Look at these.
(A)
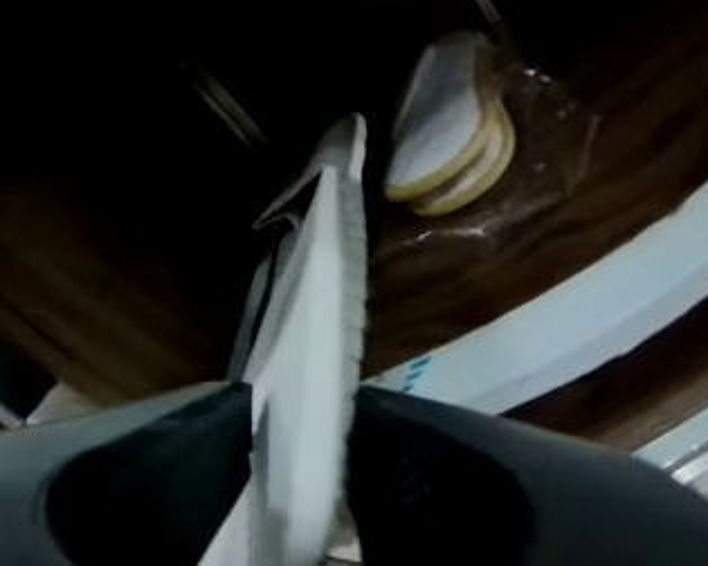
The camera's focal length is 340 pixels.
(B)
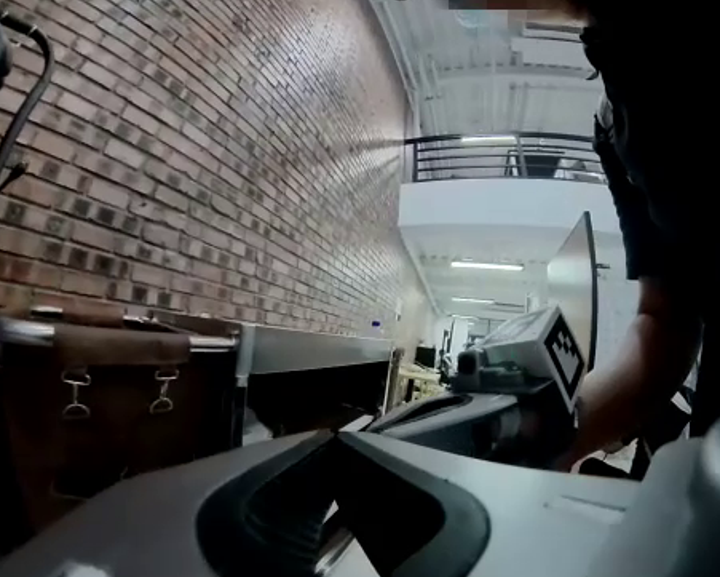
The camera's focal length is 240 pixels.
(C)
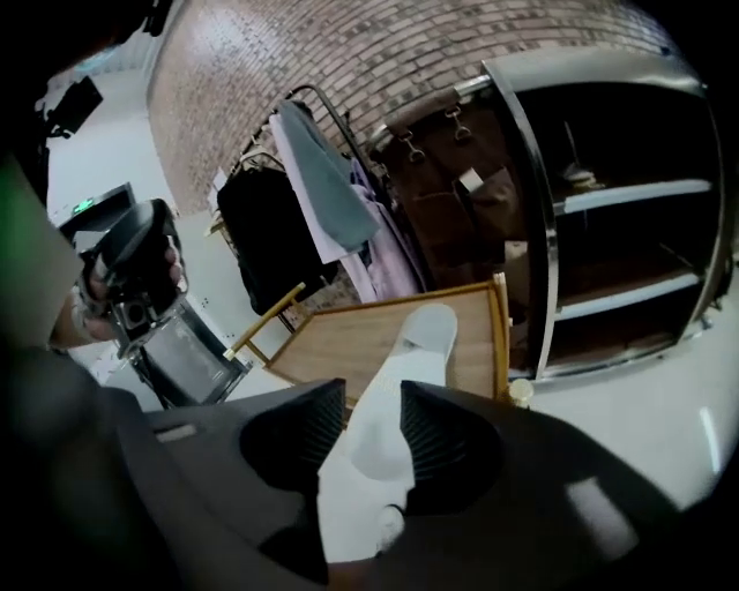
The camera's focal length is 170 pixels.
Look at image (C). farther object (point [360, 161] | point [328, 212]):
point [360, 161]
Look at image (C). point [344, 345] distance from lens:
43 cm
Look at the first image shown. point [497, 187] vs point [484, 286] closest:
point [484, 286]
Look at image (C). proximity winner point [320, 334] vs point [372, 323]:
point [372, 323]
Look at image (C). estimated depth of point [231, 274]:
139 cm
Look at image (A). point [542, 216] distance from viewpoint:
14 cm
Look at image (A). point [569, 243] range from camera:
12 cm
